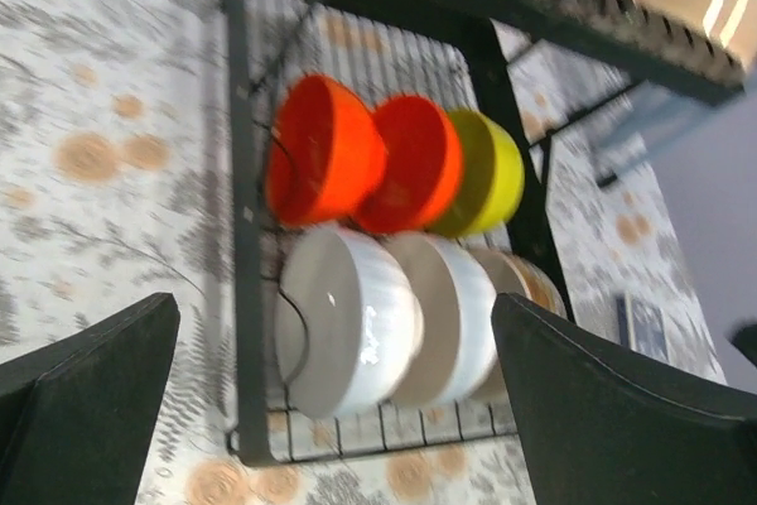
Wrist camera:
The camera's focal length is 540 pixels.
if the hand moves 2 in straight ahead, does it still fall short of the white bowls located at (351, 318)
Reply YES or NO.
YES
